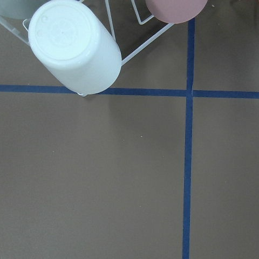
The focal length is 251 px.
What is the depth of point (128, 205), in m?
0.355
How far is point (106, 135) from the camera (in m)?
0.356
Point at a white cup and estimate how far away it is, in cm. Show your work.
Position in the image: (75, 46)
Endpoints: (48, 70), (101, 23)
Size in pixels = √((101 − 48)² + (70 − 23)²) = 71 px
Physical size ≈ 5.9 cm
Depth = focal length × physical size / size in pixels = 251 × 5.9 / 71 = 20.9 cm
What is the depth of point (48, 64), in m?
0.199
